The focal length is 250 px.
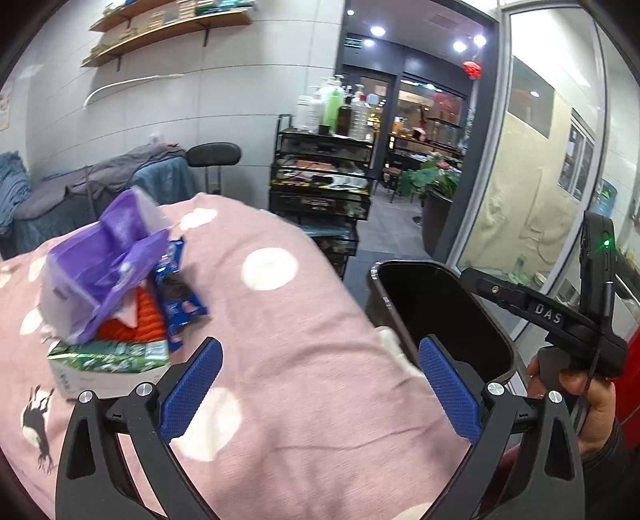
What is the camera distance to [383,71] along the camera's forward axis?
3.148 m

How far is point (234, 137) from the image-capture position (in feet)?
3.819

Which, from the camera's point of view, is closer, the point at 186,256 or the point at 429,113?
the point at 186,256

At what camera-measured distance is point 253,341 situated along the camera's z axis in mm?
218

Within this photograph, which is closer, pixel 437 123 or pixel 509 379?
pixel 509 379

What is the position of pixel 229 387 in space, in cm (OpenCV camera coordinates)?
(-7.1, 9.2, 16.6)

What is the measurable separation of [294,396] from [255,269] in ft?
0.531

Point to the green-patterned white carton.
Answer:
(108, 360)

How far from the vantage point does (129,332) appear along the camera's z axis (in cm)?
17.5

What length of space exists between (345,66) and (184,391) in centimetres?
470.0

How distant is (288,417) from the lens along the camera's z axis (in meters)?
0.145

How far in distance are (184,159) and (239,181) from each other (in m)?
0.361

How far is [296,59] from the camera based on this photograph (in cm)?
92.8

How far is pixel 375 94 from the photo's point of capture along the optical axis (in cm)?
346.9

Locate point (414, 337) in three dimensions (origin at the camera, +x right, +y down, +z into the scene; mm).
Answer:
(232, 170, 563)

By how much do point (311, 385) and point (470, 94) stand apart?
5450mm

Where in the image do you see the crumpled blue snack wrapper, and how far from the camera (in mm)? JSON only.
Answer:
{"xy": [176, 296], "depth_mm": 222}

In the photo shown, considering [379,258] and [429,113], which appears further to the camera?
[429,113]

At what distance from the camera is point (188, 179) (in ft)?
3.616
